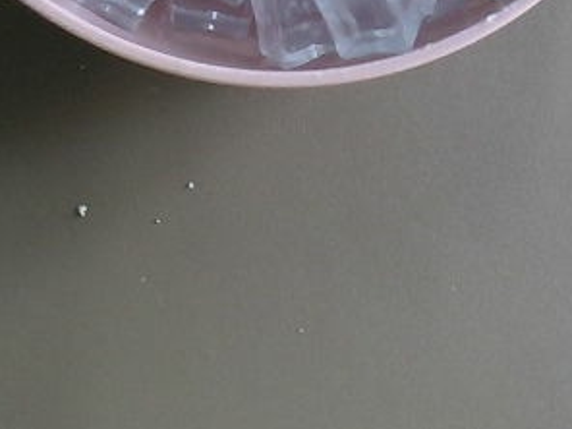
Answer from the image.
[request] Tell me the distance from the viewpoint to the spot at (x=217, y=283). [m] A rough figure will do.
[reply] 0.30
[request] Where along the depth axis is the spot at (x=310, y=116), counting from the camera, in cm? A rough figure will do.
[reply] 31
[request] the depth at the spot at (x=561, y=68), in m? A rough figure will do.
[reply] 0.31
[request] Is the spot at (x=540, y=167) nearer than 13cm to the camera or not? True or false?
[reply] False.
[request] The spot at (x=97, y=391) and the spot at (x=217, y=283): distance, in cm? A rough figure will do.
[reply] 6
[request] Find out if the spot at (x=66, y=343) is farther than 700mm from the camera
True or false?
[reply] False.
